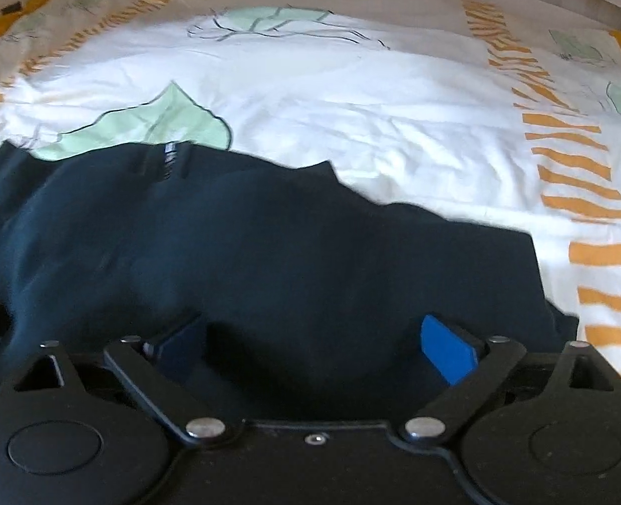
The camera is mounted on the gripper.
In terms of distance from the camera, does pixel [609, 181] exceed pixel [271, 42]? Write 1 for yes and 0 for no.
0
In terms of distance from the camera, does pixel [126, 62] exceed pixel [346, 358]? Write 1 for yes and 0 for no.
1
In terms of distance from the camera, does pixel [173, 1] exceed pixel [343, 131]? Write 1 for yes and 0 for no.
1
From the camera, how far is pixel [384, 200], in millimetres?
~235 mm
How long would a straight line from pixel [126, 62] to pixel [609, 181] be, in millimetres?
~579 mm
